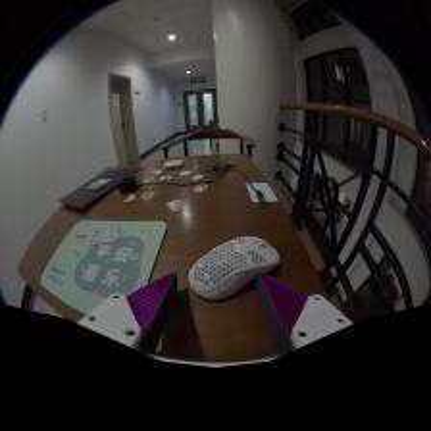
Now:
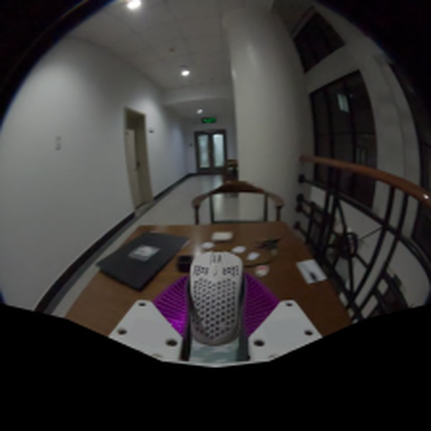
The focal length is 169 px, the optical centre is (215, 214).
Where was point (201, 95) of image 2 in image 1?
[188, 56]
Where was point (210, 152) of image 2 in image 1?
[199, 111]
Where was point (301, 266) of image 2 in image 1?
[249, 186]
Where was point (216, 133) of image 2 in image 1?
[205, 92]
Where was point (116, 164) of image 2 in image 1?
[100, 126]
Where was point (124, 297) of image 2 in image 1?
[69, 219]
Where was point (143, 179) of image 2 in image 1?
[129, 139]
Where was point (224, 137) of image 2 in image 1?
[213, 96]
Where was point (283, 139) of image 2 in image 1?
[262, 88]
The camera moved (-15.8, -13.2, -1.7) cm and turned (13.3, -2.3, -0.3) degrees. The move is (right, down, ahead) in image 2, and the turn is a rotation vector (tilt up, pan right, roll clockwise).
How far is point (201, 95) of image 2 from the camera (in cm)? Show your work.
Same point in image 1: (188, 56)
Lens distortion: too large to triangulate
Estimated depth: about 367.5 cm
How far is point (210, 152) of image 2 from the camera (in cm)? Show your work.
Same point in image 1: (199, 111)
Lens distortion: too large to triangulate
Estimated depth: about 670.1 cm
